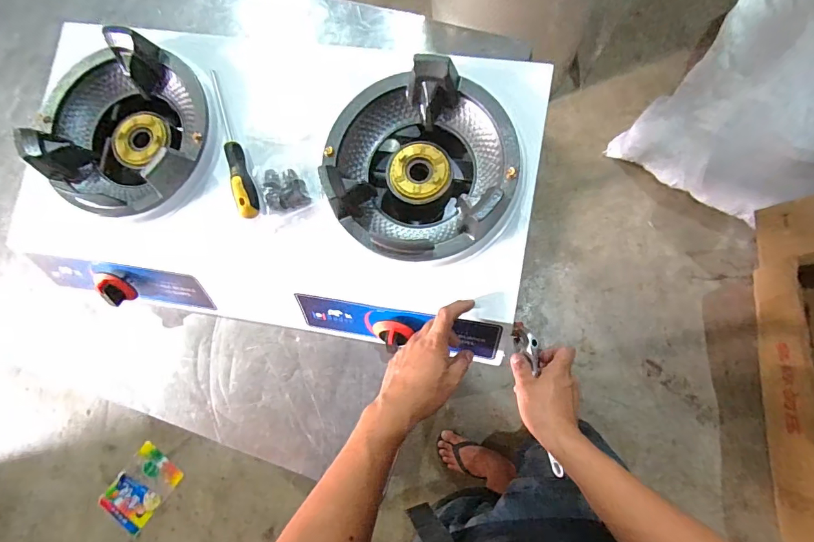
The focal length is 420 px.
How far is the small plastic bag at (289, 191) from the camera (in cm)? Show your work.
Edge pixels: (262, 199), (313, 199)
Actual span ≈ 6.6 cm
Span in pixels = 313 - 262 = 51 px
Depth = focal length · actual span / span in pixels = 420 · 6.6 / 51 = 54.4 cm
